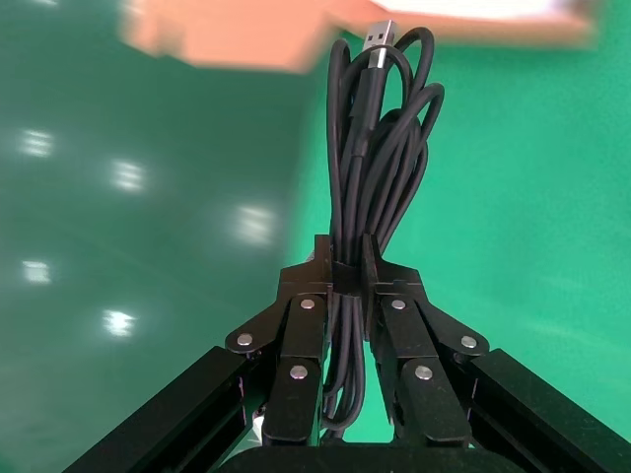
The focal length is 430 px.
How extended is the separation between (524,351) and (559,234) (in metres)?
0.104

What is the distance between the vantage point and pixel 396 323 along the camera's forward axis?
111 millimetres

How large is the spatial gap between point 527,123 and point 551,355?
188mm

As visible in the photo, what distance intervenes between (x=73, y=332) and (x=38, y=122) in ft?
1.011

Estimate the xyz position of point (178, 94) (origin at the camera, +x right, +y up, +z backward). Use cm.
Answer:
(-15.1, 15.8, -48.0)

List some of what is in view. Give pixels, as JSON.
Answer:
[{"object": "data cable", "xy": [376, 148]}]

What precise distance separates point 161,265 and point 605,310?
1.546 feet

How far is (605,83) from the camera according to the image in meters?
0.298

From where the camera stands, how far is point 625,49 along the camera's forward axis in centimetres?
29.0

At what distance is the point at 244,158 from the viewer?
45.4 cm

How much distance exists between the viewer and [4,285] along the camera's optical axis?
0.696 meters

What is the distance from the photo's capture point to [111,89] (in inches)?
20.71

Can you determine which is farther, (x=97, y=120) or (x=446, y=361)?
(x=97, y=120)

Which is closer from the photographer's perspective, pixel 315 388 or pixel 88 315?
pixel 315 388

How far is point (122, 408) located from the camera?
63.1 centimetres

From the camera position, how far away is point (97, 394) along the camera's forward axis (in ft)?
2.130

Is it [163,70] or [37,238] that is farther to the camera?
[37,238]

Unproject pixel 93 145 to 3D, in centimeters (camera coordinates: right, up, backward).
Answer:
(-28.8, 11.8, -56.0)
